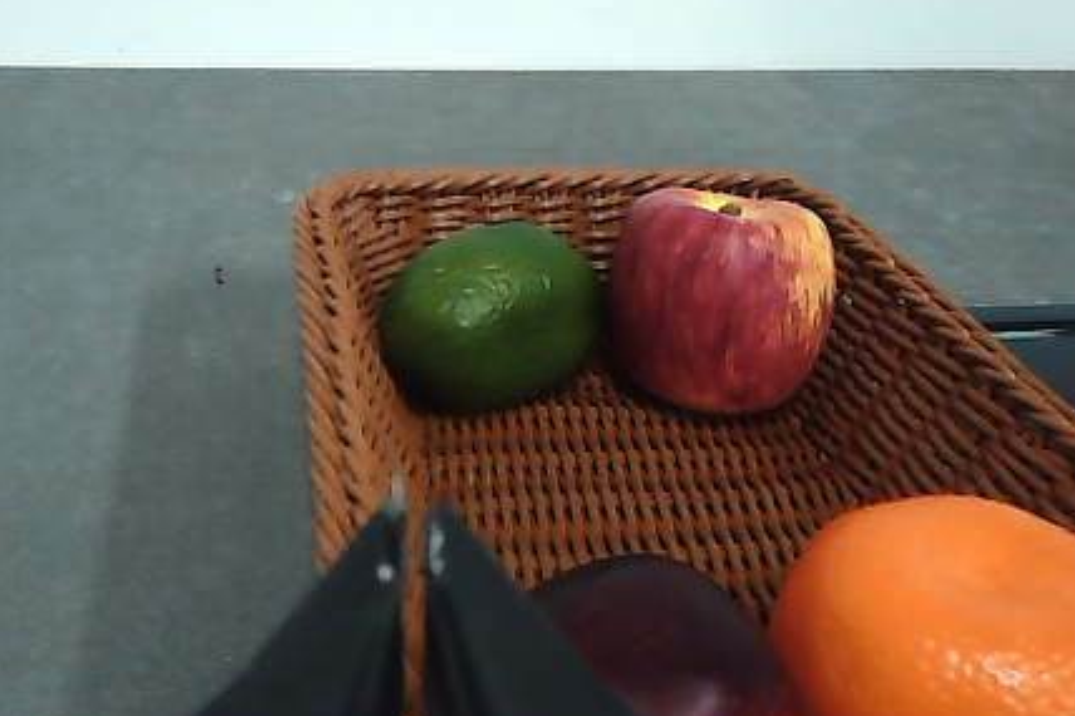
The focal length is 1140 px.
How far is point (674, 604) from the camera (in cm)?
21.8
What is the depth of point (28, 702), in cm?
27.7
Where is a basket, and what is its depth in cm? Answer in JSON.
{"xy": [912, 405], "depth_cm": 33.8}
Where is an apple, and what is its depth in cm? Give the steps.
Pixel: (724, 282)
Endpoints: (611, 288), (830, 317)
Apparent size = sqrt((830 - 611)^2 + (317 - 288)^2) = 221 px
Actual size ≈ 6.7 cm
Depth = focal length * actual size / apparent size = 1140 * 6.7 / 221 = 34.6 cm
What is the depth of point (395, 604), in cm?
10.2
